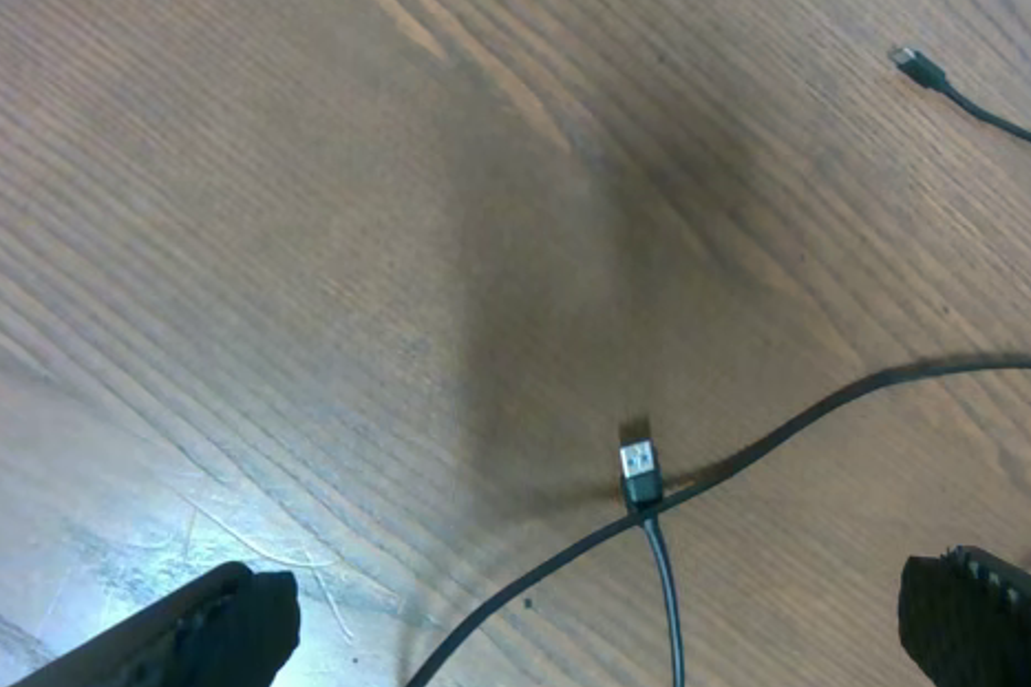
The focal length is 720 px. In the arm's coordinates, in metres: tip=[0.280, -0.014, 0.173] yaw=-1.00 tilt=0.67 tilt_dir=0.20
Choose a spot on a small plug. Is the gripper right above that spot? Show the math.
Small plug: at (908, 60)
Where the gripper would land: (458, 508)
Error right in the image: about 0.208 m
Error up in the image: about 0.213 m
Image right, in the arm's axes = (cos(yaw), sin(yaw)) = (cos(-1.00), sin(-1.00)) = (0.540, -0.841)
Image up, in the arm's axes = (-sin(yaw), cos(yaw)) = (0.841, 0.540)
Move = error right * image right + error up * image up = 0.208 * (0.540, -0.841) + 0.213 * (0.841, 0.540) = (0.291, -0.060) m
Target = tip + move = (0.280, -0.014) + (0.291, -0.060) = (0.571, -0.074) m
Length of the move = sqrt(0.291^2 + (-0.060)^2) = 0.297 m
Lined up (within 0.02 m)? 0.297 >= 0.02, so no
